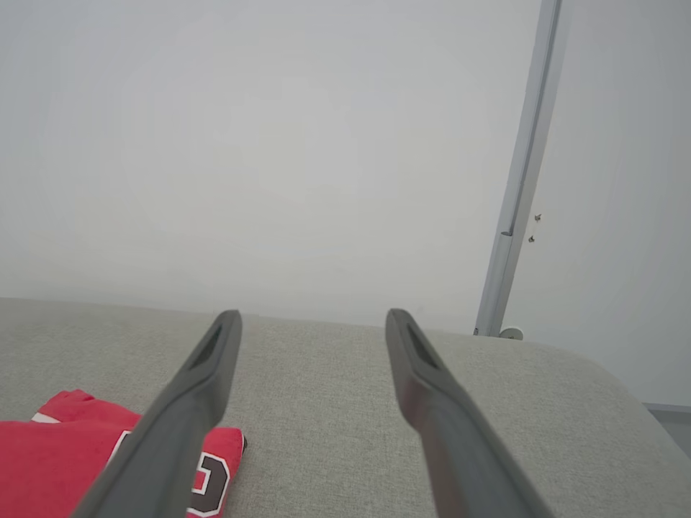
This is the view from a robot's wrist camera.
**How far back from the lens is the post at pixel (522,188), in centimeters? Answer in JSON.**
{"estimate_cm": 59.8}

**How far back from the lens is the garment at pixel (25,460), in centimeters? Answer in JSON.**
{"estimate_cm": 21.4}

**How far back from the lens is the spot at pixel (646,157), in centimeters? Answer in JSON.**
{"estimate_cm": 61.4}

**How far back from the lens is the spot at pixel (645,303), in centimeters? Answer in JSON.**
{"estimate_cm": 72.1}

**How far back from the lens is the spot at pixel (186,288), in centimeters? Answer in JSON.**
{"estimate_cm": 67.3}

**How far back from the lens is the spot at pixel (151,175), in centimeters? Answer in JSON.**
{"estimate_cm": 58.7}

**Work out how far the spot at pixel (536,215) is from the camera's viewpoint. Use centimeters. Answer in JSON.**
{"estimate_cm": 66.0}

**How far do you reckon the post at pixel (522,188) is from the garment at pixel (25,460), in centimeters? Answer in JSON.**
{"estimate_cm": 67.6}

